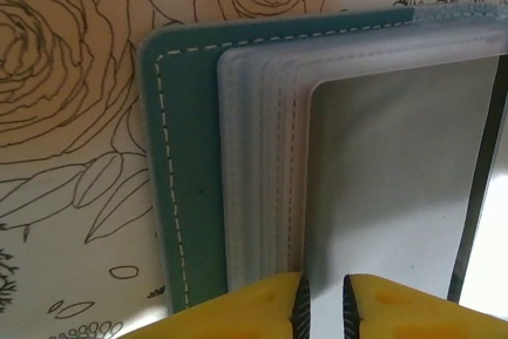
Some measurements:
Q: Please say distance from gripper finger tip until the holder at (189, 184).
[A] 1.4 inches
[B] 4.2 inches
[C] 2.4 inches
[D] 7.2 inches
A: A
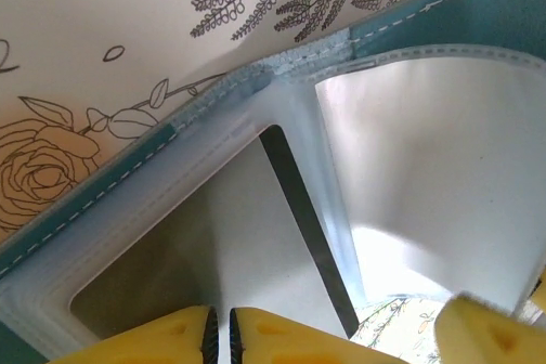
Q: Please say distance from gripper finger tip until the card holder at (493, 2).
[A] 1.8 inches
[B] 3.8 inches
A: B
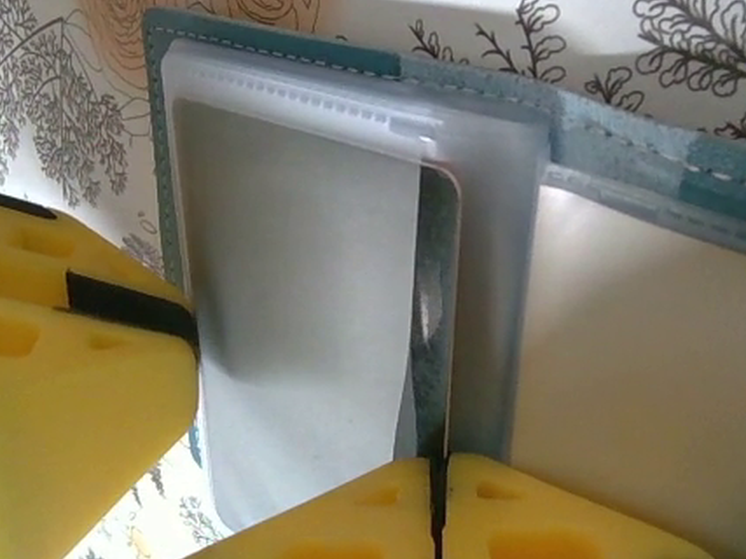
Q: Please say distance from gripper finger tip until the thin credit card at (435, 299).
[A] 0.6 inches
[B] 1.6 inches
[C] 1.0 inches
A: C
